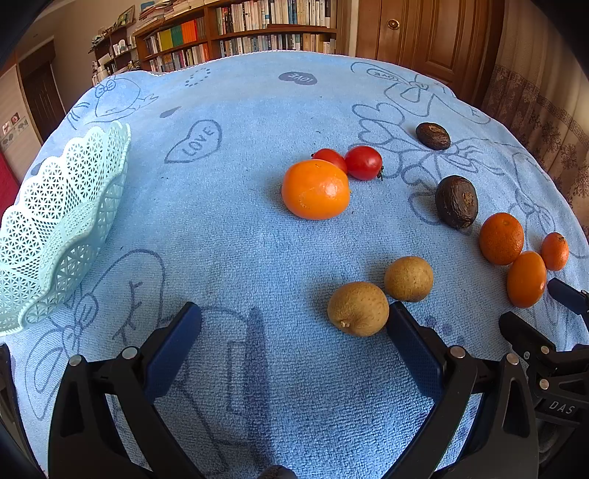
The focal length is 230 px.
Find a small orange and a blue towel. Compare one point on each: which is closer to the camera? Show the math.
Small orange: at (316, 188), depth ≈ 12.1 cm
Blue towel: at (271, 384), depth ≈ 8.6 cm
Comparison: 8.6 < 12.1
Closer to the camera: blue towel
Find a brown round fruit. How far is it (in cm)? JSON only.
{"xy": [359, 306], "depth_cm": 9.0}
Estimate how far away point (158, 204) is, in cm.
15.1
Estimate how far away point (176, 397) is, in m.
0.08
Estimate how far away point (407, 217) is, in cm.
14.4
